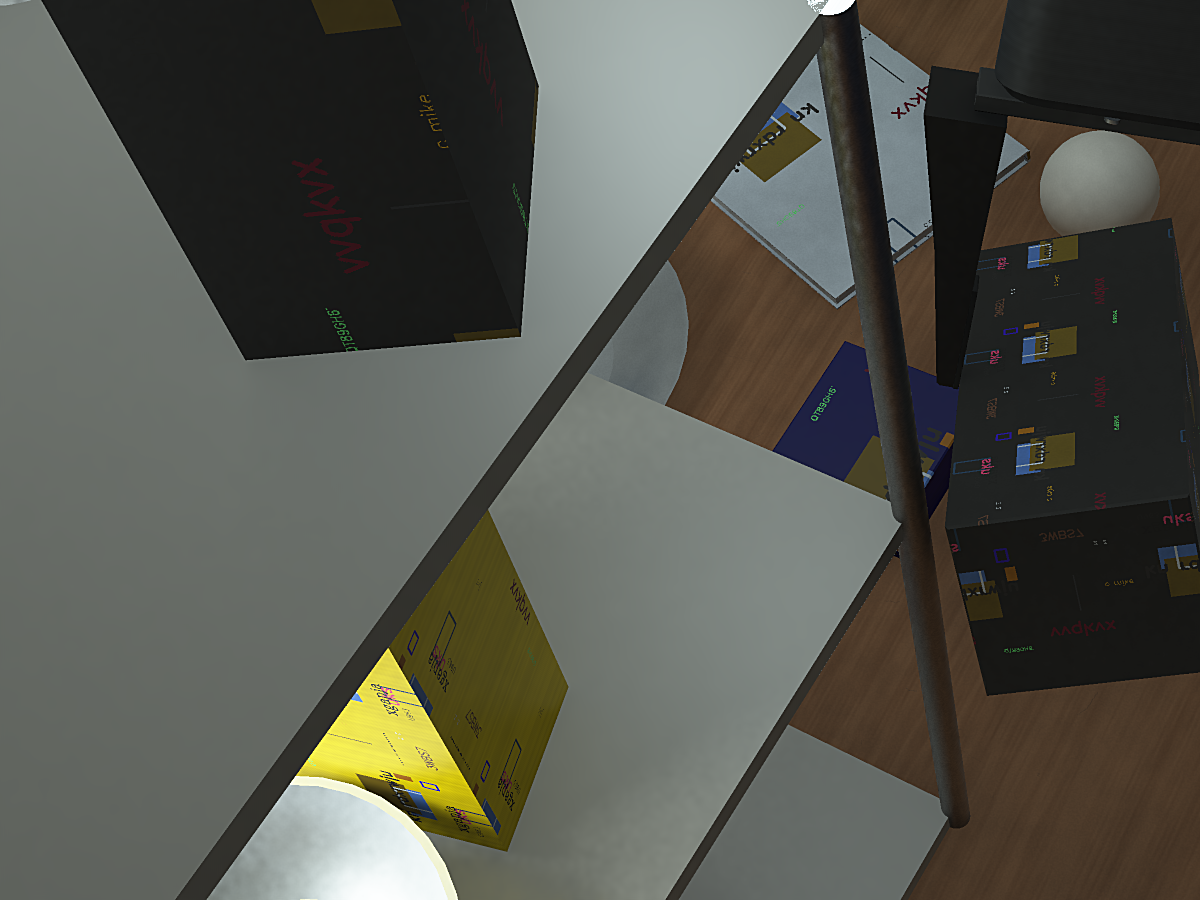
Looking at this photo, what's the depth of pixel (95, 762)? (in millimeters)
around 458 mm
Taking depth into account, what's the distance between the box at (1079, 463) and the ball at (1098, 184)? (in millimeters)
around 371 mm
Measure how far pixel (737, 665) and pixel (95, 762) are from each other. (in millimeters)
around 295 mm
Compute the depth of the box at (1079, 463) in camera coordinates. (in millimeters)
around 701 mm
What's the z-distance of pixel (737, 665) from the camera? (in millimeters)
around 713 mm
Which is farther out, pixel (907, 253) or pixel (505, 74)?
pixel (907, 253)
